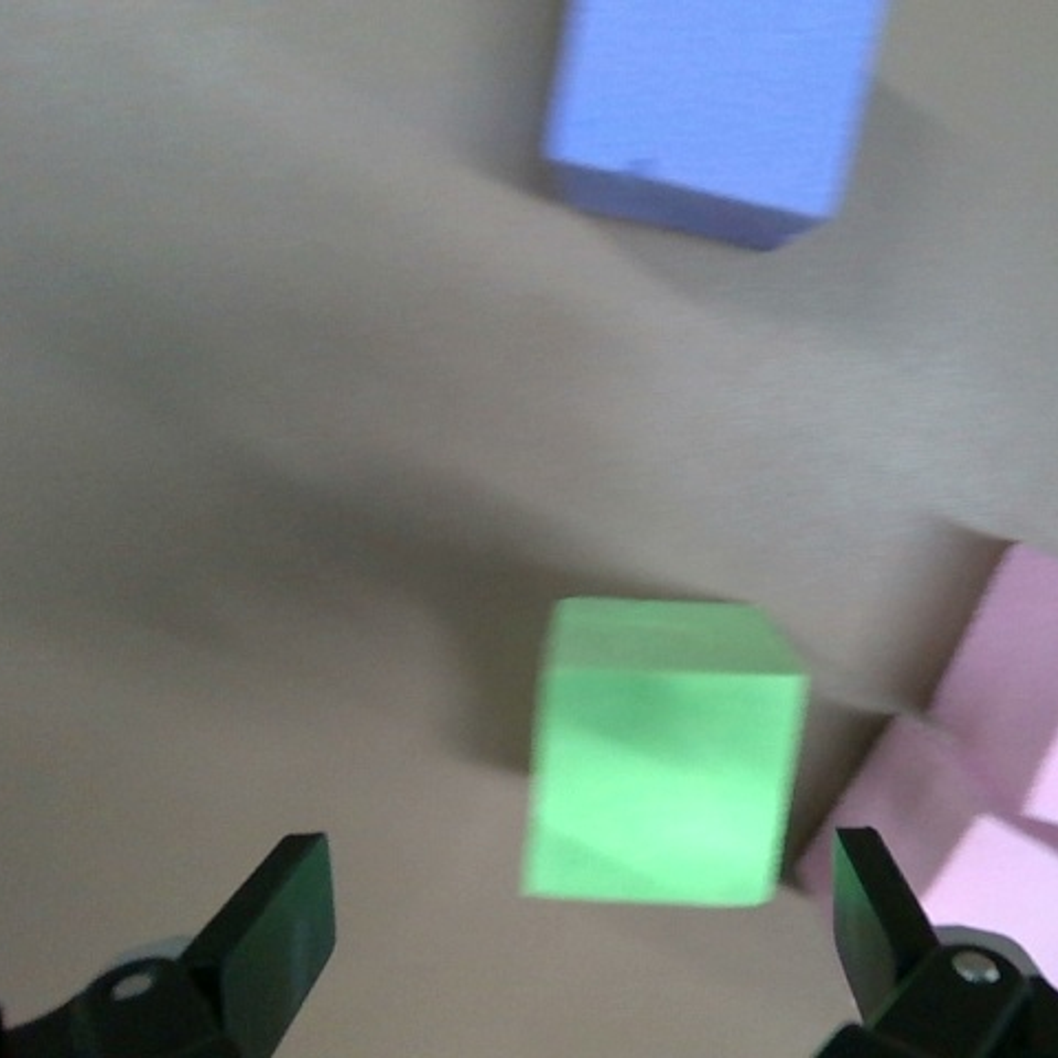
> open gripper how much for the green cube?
6.3 cm.
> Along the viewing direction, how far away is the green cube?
20.1 cm.
